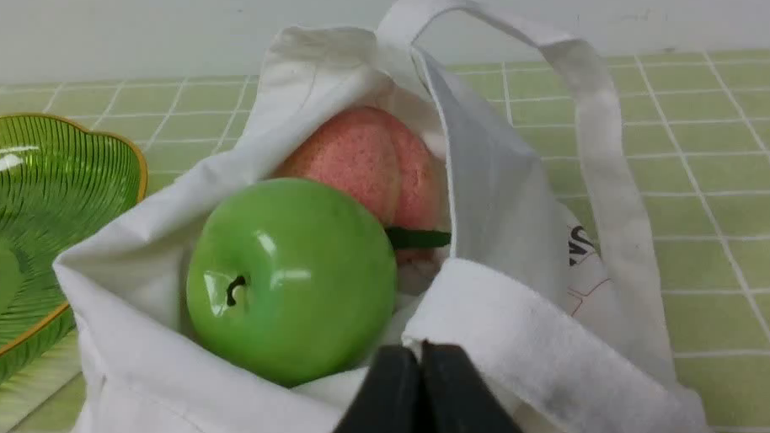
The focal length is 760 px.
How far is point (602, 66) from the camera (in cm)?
33.0
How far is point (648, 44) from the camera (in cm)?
57.9
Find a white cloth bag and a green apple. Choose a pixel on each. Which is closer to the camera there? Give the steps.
White cloth bag: pixel (189, 426), depth ≈ 24.1 cm
Green apple: pixel (294, 264), depth ≈ 27.6 cm
Compare the depths: 24.1 < 27.6
Closer to the camera: white cloth bag
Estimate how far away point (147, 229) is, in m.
0.303
